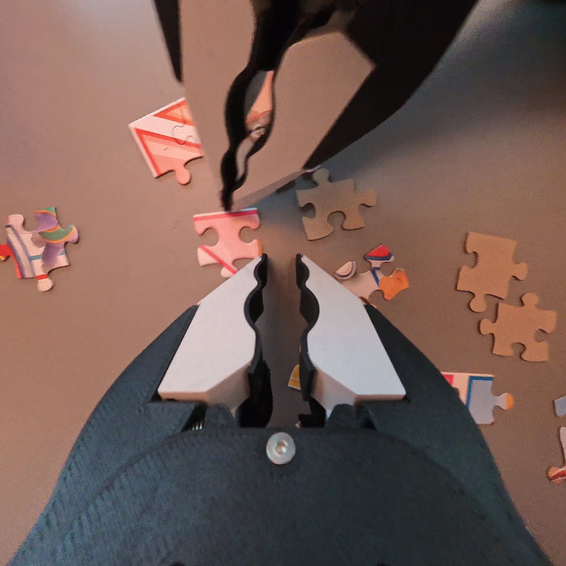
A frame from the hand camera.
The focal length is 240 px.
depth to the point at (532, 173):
157 mm
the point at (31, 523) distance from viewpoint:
153 mm
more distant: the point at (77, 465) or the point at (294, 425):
the point at (294, 425)
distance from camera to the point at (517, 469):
159 mm
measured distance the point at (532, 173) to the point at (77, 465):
259 mm
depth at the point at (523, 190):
157 mm
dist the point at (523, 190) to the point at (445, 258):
69 mm
